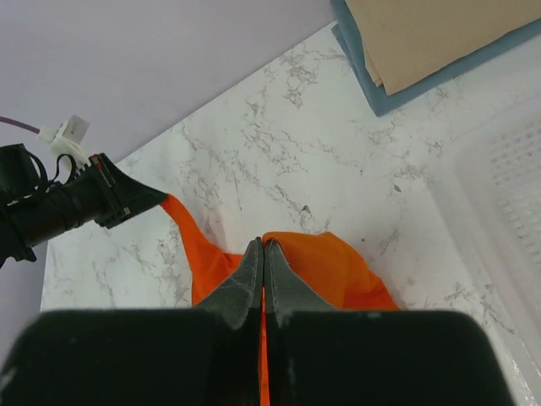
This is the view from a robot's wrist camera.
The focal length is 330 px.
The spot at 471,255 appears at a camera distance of 364 millimeters.
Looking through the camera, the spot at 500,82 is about 405 millimeters away.
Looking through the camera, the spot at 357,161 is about 471 millimeters away.
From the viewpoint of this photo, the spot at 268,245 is 140 millimeters away.
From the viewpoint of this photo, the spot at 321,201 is 480 millimeters away.
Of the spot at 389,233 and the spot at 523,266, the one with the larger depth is the spot at 389,233.
